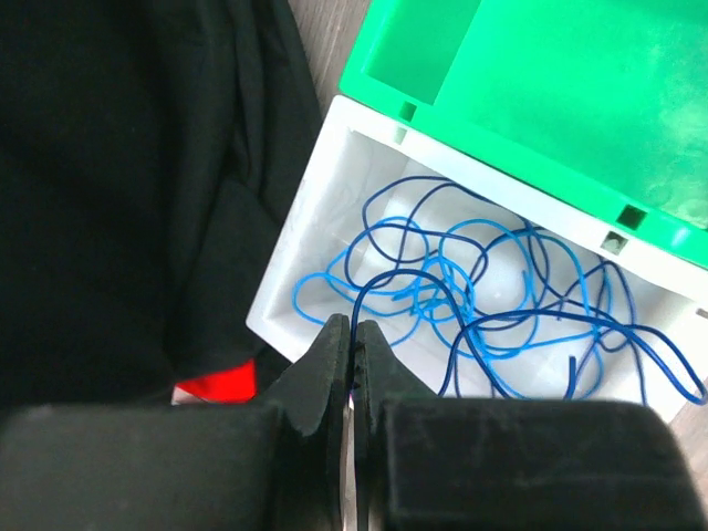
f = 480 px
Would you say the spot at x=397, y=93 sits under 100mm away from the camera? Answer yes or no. No
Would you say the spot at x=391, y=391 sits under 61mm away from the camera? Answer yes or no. No
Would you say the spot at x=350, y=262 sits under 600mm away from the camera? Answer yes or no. Yes
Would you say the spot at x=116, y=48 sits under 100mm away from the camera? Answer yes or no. No
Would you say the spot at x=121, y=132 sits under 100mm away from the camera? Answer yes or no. No
